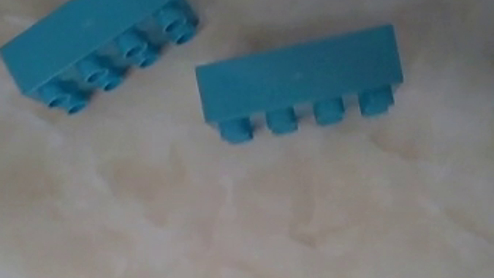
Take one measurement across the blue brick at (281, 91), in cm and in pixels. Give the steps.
True size ≈ 6.2 cm
Edge pixels: (203, 108), (399, 66)
Apparent size = sqrt((399 - 203)^2 + (108 - 66)^2) = 200 px
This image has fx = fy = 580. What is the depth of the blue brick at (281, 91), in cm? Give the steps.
Distance = focal length * true size / apparent size = 580 * 6.2 / 200 = 18.0 cm
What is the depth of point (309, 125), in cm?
21.1
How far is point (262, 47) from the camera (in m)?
0.21
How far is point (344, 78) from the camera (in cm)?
17.9
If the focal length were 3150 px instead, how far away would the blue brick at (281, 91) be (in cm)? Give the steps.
Distance = focal length * true size / apparent size = 3150 * 6.2 / 200 = 97.7 cm
